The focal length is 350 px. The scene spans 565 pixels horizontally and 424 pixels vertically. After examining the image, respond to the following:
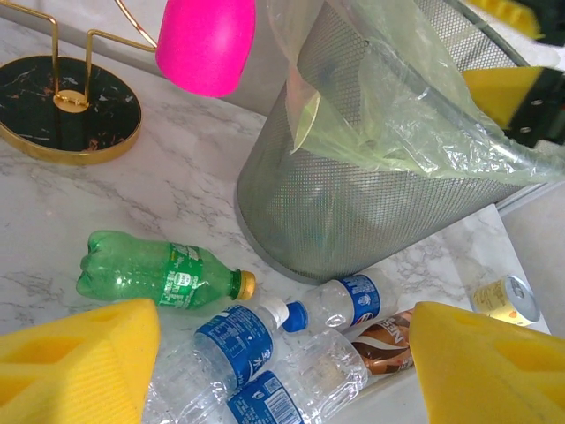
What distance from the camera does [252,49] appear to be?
50.3 cm

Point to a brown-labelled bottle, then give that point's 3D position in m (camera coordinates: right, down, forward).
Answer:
[380, 339], at (0.111, 0.144, 0.383)

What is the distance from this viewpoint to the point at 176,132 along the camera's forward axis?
18.48 inches

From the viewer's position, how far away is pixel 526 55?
0.366 metres

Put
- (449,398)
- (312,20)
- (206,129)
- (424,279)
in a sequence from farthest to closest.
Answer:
(424,279) → (206,129) → (312,20) → (449,398)

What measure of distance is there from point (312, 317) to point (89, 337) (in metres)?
0.330

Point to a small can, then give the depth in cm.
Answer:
(505,301), 51.9 cm

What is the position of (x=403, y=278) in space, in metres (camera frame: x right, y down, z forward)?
(0.185, 0.104, 0.524)

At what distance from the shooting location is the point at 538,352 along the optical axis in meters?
0.068

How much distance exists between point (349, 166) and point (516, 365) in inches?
8.43

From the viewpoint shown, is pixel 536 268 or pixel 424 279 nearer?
pixel 424 279

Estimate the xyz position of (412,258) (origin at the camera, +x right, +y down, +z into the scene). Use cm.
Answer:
(21.3, 7.8, 55.9)

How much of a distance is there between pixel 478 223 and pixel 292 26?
2.038 ft

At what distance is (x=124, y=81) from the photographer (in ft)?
1.556

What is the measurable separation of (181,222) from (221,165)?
0.110 m

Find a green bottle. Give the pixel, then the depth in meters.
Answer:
(159,274), 0.301 meters

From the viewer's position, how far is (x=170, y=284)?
30.4 cm

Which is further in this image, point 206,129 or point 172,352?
point 206,129

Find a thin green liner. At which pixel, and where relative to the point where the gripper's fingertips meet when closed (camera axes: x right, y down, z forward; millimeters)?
(416, 116), offset (80, -86, 111)

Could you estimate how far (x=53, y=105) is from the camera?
0.382 metres

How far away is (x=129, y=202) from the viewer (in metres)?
0.386
